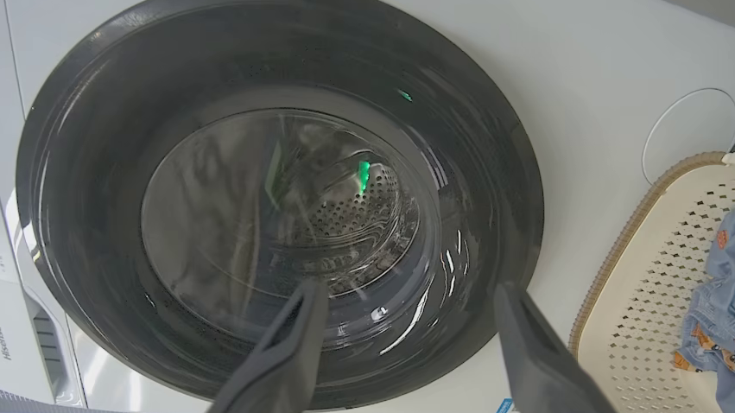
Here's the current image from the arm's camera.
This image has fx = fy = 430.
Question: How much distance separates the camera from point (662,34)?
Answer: Somewhere near 34.5 cm.

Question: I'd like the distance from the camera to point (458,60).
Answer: It's 30.2 cm away.

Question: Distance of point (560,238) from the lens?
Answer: It's 44.4 cm away.

